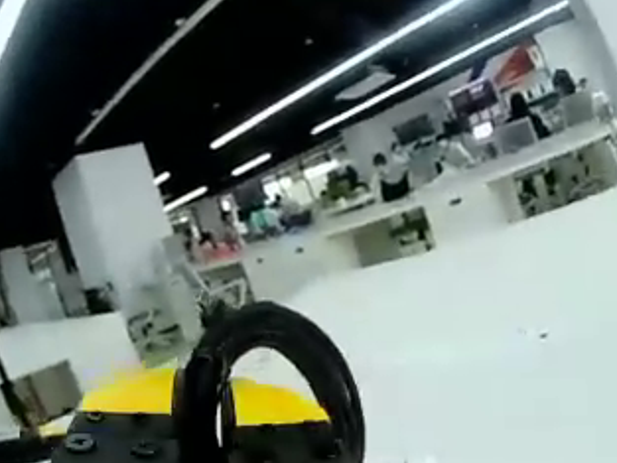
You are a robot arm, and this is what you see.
What depth does the camera see pixel (x=125, y=296) at?
A) 4.33 m B) 2.70 m C) 1.68 m D) 1.05 m
-> A)
Which is closer to the camera if you compare pixel (x=434, y=10) and pixel (x=123, y=452)?
A) pixel (x=434, y=10) B) pixel (x=123, y=452)
-> B)
What's the z-distance of pixel (x=519, y=231) from the camera?
A) 0.86 m B) 0.44 m
-> A)
does pixel (x=142, y=450) exceed 0.1 m in distance from the camera
A) No B) Yes
-> A)
Say the depth of pixel (x=140, y=203).
A) 4.77 m B) 10.33 m
-> A)
Pixel (x=121, y=211): more than 2 m from the lens or not?
A) Yes B) No
-> A)
